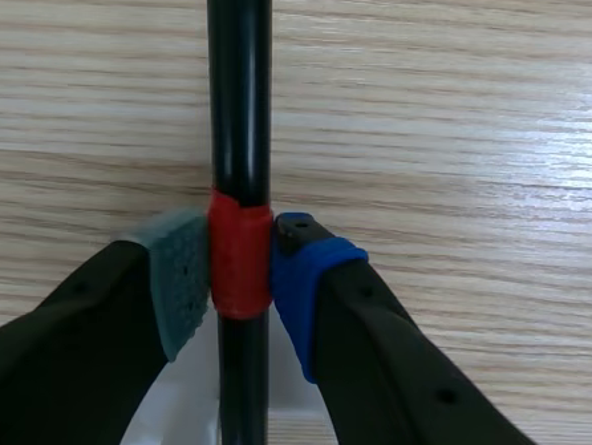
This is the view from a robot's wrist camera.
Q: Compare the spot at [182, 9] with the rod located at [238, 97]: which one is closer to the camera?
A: The rod located at [238, 97].
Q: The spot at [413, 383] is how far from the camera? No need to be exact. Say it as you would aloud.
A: Seven centimetres.
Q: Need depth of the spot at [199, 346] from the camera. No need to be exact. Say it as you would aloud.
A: Fourteen centimetres.
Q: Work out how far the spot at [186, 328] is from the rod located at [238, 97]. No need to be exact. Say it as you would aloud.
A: Five centimetres.
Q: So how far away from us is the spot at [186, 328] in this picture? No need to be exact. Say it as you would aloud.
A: Eleven centimetres.
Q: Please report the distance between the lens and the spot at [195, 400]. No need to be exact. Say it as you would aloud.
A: Fourteen centimetres.
